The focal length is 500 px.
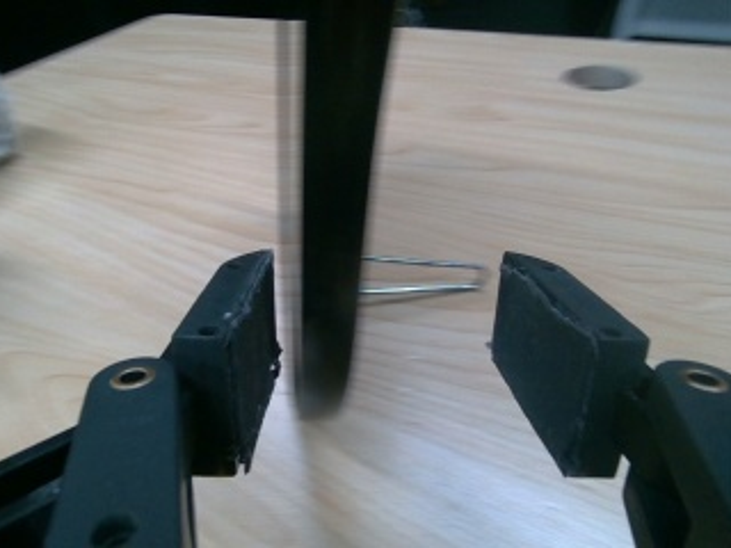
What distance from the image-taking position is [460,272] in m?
0.225

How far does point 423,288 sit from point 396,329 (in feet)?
0.087

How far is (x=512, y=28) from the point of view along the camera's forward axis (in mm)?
1551

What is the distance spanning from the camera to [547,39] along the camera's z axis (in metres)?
0.442

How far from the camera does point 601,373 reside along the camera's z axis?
7.4 cm

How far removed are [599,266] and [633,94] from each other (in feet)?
0.628

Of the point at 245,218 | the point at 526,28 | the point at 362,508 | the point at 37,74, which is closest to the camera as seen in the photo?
the point at 362,508

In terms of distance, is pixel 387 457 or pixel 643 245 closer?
pixel 387 457

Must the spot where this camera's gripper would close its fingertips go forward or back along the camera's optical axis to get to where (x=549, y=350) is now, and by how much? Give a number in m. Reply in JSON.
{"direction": "back", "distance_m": 0.028}

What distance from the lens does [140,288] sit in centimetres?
23.4

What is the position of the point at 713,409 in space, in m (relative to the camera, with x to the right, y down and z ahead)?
(0.044, 0.017, 0.064)

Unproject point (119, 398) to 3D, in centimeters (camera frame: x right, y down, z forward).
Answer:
(-3.2, 1.6, 6.3)

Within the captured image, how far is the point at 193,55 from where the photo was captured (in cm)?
48.9

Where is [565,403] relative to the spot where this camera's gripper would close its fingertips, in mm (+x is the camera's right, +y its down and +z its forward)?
(28, 14, -32)

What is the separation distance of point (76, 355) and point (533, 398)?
0.625 feet

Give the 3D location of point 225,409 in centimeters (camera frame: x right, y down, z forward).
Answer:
(-2.1, 2.0, 7.3)

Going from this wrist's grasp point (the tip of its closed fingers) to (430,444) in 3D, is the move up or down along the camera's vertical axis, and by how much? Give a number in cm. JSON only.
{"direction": "down", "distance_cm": 5.0}

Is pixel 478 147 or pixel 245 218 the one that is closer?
pixel 245 218

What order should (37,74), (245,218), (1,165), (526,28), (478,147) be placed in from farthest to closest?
1. (526,28)
2. (37,74)
3. (1,165)
4. (478,147)
5. (245,218)

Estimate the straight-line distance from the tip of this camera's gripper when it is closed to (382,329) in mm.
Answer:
92

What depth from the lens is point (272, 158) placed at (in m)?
0.319

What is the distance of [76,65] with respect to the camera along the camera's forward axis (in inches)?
19.75

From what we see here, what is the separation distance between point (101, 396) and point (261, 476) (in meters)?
0.108

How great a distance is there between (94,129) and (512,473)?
0.382m

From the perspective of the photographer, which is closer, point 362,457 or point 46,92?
point 362,457

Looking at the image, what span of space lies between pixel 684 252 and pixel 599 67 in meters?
0.225

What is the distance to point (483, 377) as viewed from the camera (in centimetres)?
18.2
